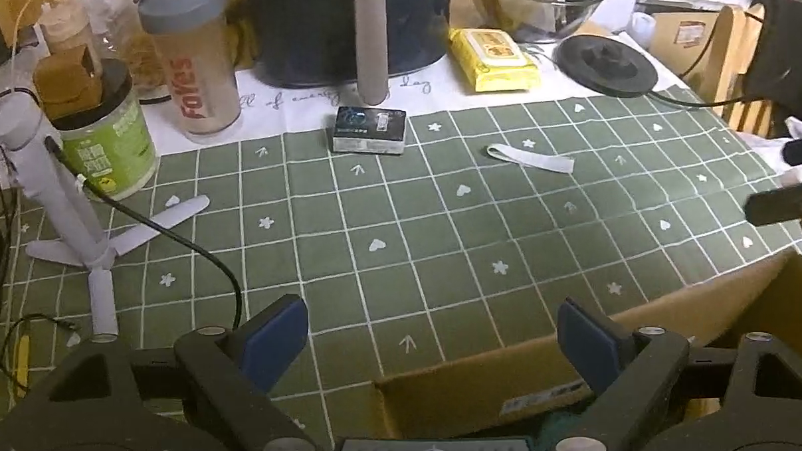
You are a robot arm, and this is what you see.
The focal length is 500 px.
**Would a gripper entering from the left border of the photo reach the white strip sooner than one entering from the right border?**
no

**If the picture loses rows of pixels from its top, does the yellow wipes pack outlast the white strip?**
no

**To reach the white tripod stand seen at (62,206) from the image centre, should the gripper move away from or towards the image's right edge?**
away from

**With the gripper at the image centre, which of its sides is less likely to bump the white tripod stand seen at (62,206), left or right?**
right

**To bring the white strip into the middle of the view after focusing on the shaker bottle seen at (192,54), should I tell the operator to pan left or right?**
right

**A tray lid slides in from the camera's right side. Which is hidden last: the yellow wipes pack or the small dark packet seen at (369,131)?**
the small dark packet

